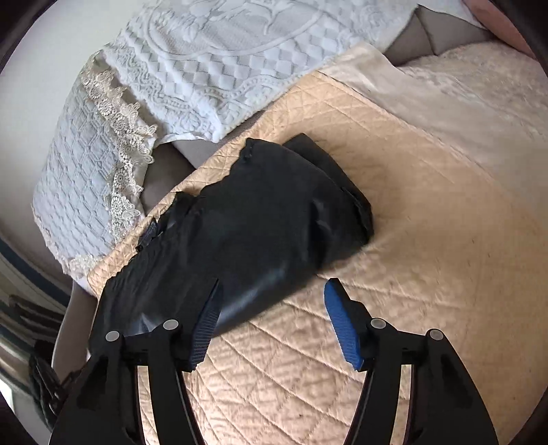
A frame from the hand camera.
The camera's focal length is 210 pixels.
I'm trying to figure out if pixel (361, 344) or pixel (277, 317) is closer to the camera. Which? pixel (361, 344)
I'm trying to figure out if pixel (255, 409) or pixel (228, 355) is closer to the camera. Which? pixel (255, 409)
I'm trying to figure out if pixel (353, 199) or pixel (245, 337) is closer to the camera. Which? pixel (353, 199)
